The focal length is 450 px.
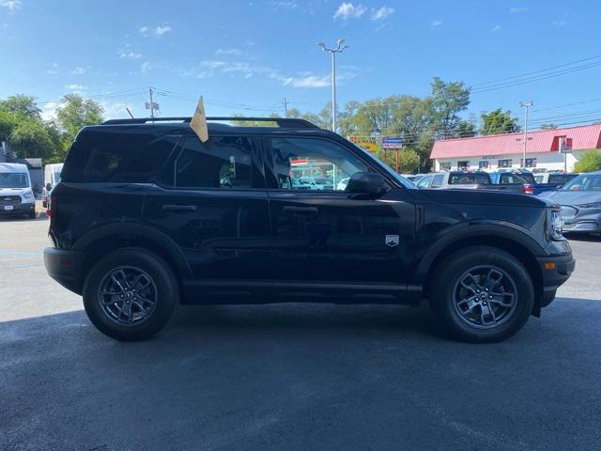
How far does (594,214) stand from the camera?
10562mm

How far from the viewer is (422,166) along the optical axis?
76.5 m

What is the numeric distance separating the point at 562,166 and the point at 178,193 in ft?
190

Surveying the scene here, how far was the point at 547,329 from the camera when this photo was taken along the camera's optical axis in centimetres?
462

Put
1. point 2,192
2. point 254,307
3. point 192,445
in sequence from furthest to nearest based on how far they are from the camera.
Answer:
point 2,192
point 254,307
point 192,445

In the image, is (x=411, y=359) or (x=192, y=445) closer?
(x=192, y=445)

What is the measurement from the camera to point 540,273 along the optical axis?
13.6ft

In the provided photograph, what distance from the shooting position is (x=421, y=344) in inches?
167

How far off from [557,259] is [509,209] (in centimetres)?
64

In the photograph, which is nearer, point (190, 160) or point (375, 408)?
point (375, 408)

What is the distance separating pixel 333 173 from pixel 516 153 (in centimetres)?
6018

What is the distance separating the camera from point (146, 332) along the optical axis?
4.34 meters

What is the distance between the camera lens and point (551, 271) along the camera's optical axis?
4.12 m

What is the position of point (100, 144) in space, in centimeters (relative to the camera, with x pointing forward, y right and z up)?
(441, -196, 79)

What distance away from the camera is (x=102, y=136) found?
14.5 feet

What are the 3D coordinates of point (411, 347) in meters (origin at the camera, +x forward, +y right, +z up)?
(4.17, 1.03, -1.12)

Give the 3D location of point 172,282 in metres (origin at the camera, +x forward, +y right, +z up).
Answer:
(4.28, -1.22, -0.54)

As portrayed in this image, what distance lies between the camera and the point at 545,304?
4293 mm

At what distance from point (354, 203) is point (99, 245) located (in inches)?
97.6

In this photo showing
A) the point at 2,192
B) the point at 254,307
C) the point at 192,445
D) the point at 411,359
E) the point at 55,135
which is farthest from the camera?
the point at 55,135

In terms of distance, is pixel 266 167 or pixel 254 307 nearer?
pixel 266 167

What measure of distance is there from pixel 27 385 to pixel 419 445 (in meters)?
2.95

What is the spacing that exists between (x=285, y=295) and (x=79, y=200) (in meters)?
2.16
